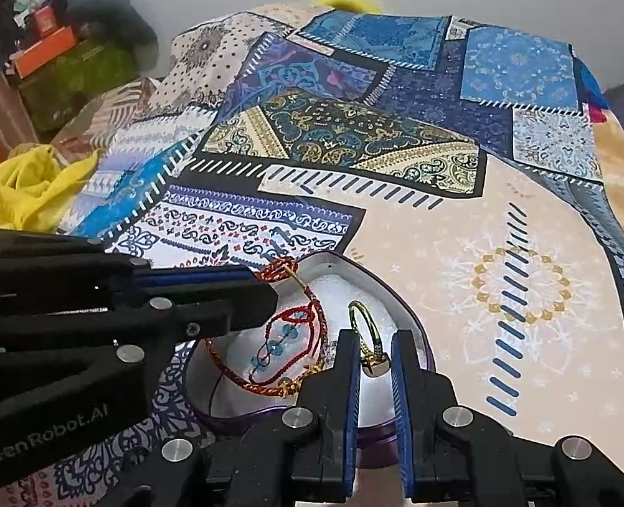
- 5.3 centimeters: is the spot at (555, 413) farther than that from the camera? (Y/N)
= Y
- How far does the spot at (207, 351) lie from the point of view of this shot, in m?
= 0.159
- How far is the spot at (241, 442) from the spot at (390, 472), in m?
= 0.084
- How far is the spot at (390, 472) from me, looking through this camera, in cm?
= 12.9
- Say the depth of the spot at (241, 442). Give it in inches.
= 2.9
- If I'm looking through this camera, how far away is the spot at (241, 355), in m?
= 0.166
